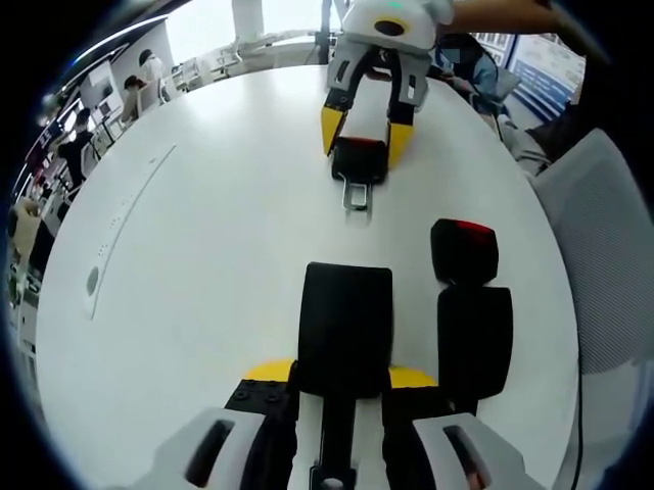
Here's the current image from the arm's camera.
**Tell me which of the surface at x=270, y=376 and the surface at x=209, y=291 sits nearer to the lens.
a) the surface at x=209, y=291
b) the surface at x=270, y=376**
b

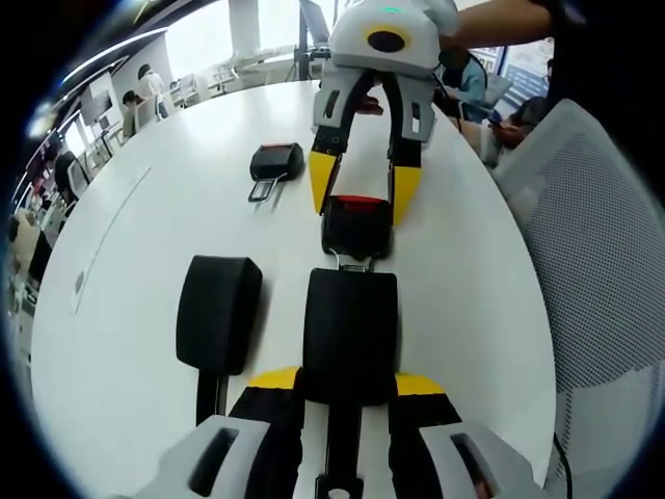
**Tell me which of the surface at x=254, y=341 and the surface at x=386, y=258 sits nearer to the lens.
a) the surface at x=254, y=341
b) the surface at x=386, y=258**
a

